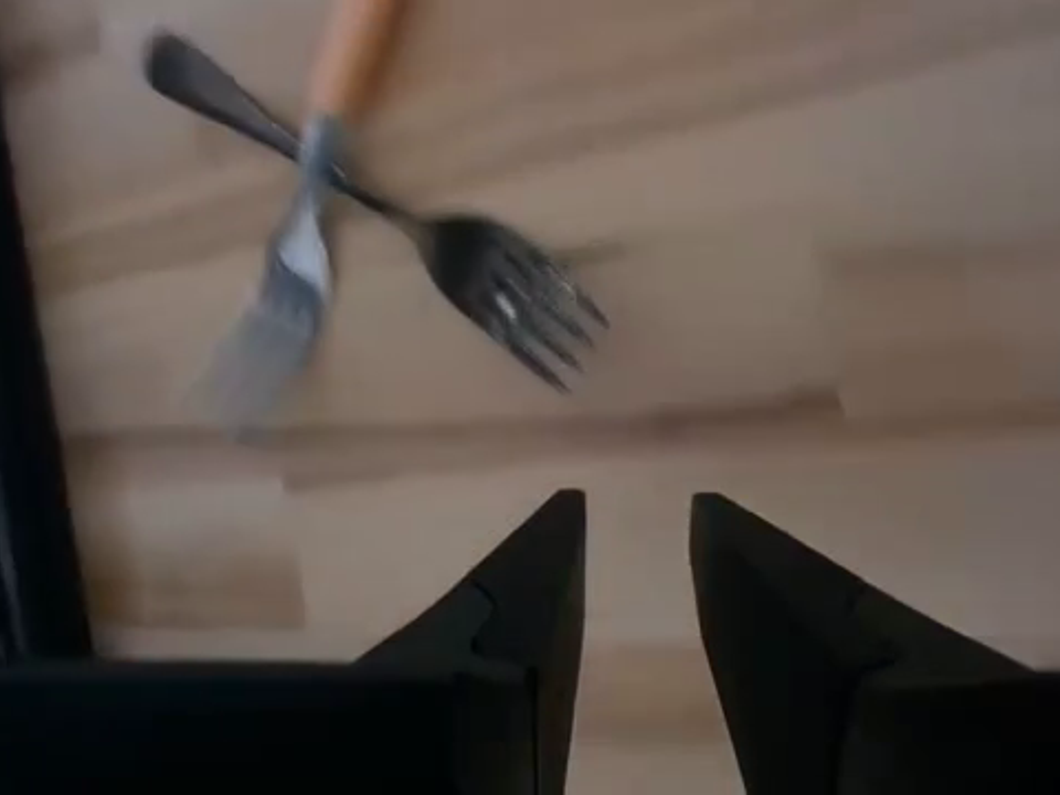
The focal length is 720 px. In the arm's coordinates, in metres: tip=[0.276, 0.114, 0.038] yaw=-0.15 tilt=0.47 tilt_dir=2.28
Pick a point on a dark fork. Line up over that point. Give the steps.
Dark fork: at (500, 279)
Going straight down, the gripper lands at: (712, 479)
Offset right in the image ≈ -0.050 m
Offset up in the image ≈ 0.046 m
Image right, in the arm's axes = (cos(yaw), sin(yaw)) = (cos(-0.15), sin(-0.15)) = (0.989, -0.149)
Image up, in the arm's axes = (-sin(yaw), cos(yaw)) = (0.149, 0.989)
Move = offset right × image right + offset up × image up = -0.050 × (0.989, -0.149) + 0.046 × (0.149, 0.989) = (-0.043, 0.053) m
New position = tip + move = (0.276, 0.114) + (-0.043, 0.053) = (0.233, 0.167) m
Distance to move = √((-0.043)² + 0.053²) = 0.068 m
Lined up before the move (within 0.02 m)? 0.068 ≥ 0.02, so no
